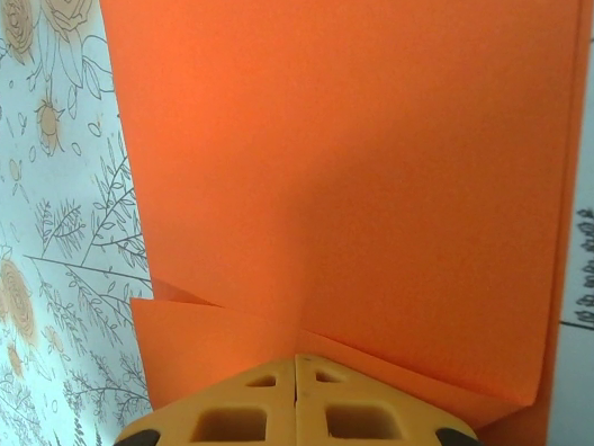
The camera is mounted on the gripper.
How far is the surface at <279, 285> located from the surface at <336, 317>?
1.5 centimetres.
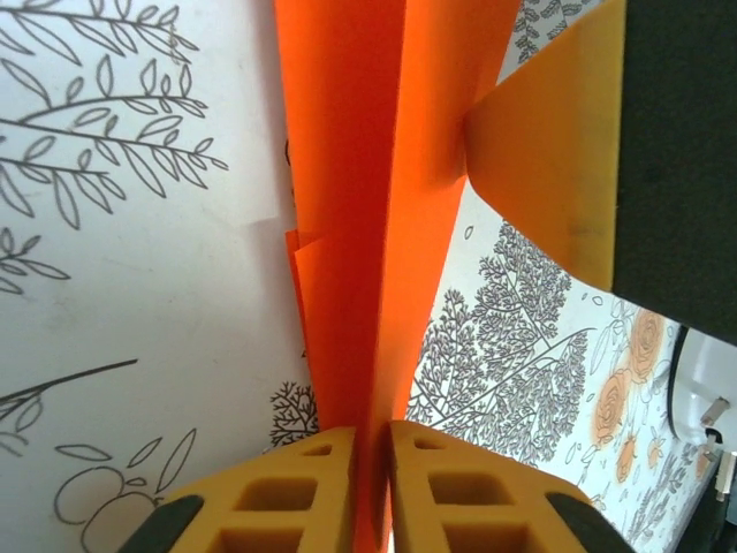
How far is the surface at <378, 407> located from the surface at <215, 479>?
3.3 centimetres.
